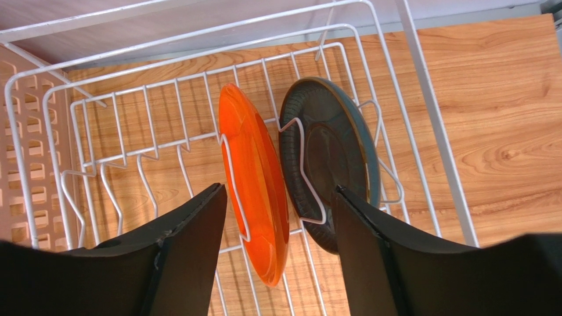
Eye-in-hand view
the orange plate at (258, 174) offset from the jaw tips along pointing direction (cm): 1.4
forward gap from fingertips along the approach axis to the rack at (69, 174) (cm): 6.9
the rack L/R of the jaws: left
